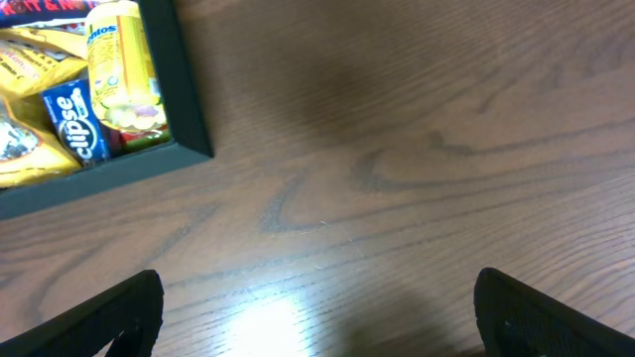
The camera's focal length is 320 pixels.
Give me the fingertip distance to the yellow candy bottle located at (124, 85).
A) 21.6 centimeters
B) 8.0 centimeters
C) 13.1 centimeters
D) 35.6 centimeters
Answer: A
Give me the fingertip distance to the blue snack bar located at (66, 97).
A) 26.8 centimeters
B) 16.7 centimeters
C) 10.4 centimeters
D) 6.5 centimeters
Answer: A
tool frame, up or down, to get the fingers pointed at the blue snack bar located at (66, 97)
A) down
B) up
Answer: B
